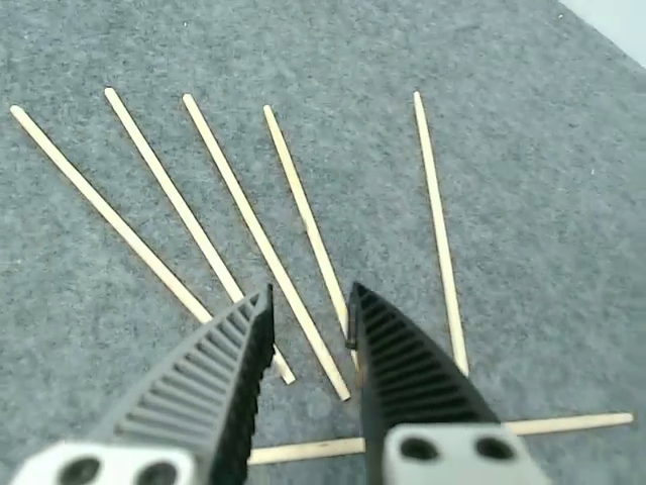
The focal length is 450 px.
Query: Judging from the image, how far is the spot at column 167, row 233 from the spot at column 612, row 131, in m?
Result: 0.293 meters
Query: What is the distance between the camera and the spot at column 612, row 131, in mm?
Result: 308 millimeters
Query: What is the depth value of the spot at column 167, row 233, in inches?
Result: 8.6 inches
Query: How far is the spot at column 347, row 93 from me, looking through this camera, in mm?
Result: 280 millimeters
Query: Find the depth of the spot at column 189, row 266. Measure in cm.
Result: 21.2 centimeters
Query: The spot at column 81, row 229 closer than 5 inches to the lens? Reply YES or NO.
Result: NO
